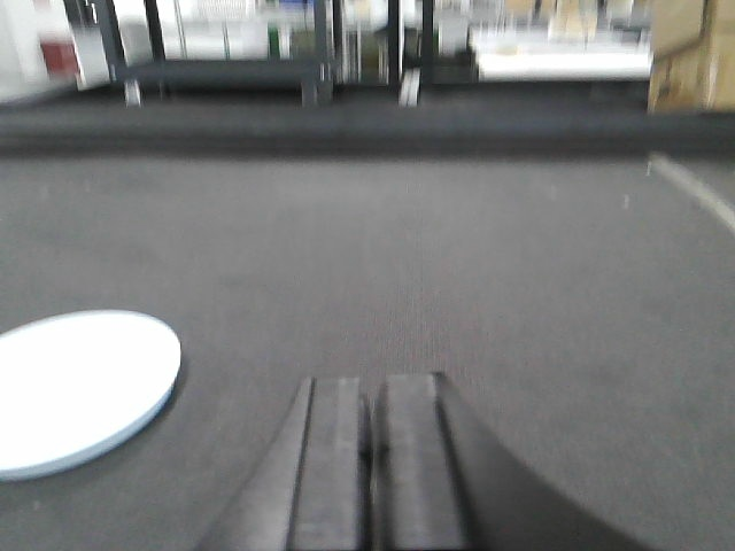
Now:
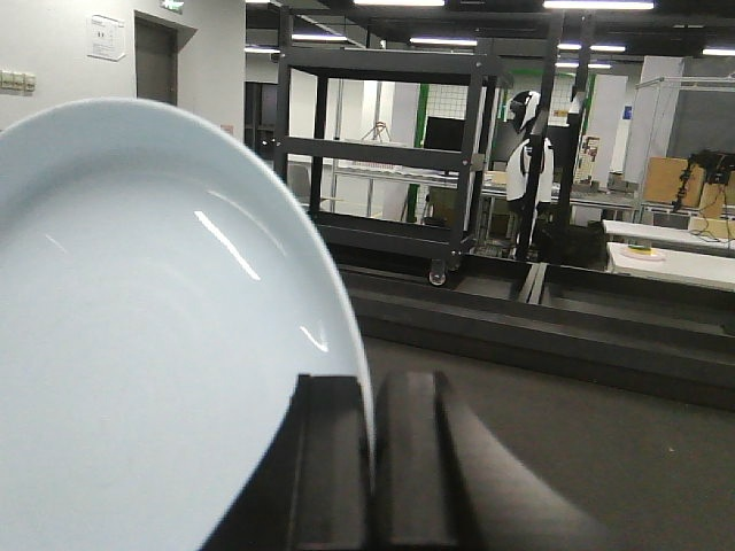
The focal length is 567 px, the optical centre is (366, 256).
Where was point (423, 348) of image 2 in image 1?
[304, 158]
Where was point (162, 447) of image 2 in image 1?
out of view
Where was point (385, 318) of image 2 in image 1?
[256, 136]
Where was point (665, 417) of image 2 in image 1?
[544, 171]
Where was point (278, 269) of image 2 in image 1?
out of view
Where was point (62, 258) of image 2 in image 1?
out of view
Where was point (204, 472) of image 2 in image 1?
out of view
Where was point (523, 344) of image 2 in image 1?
[404, 132]
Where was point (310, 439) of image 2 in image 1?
on the gripper
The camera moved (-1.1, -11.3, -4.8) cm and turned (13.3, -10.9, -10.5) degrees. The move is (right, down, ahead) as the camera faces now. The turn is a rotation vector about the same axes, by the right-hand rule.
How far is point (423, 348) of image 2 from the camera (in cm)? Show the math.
Same point in image 1: (304, 158)
Lens distortion: small
With the camera's turn undone = (304, 158) rotated by (-13.3, 10.9, 10.5) degrees = (419, 291)
Shift in y = 291 − 348 = -57 px
Pixels from centre = 291 − 256 = 35 px
Depth = (focal length × move down − pixels from centre × move ahead) / shift = (567 × (-11.3) − 35 × (-4.8)) / (-57) = (-6407.1 − (-168)) / (-57) = -6239.1 / (-57) = 109.5 cm
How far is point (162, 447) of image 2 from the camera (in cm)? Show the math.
Same point in image 1: out of view, so can't triangulate
Depth by eye ≈ 15.9 cm
